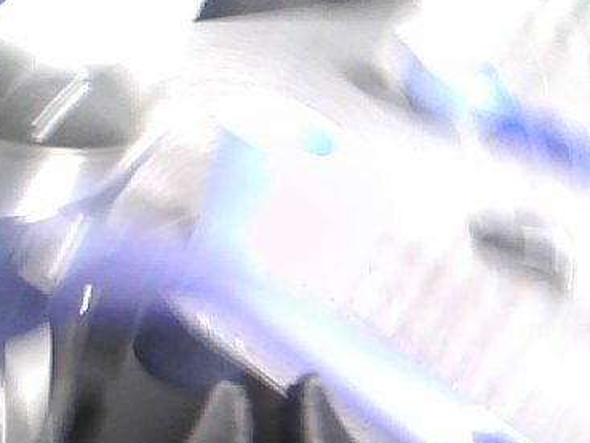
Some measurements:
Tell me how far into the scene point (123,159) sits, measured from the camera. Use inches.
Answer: Looks like 11.1 in.
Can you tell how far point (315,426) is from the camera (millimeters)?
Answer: Approximately 98 mm.
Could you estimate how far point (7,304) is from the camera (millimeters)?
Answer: Close to 298 mm.
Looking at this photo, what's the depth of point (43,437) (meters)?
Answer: About 0.343 m from the camera.
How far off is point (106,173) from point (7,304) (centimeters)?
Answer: Around 6.6 cm.
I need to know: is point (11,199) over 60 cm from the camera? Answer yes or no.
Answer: No
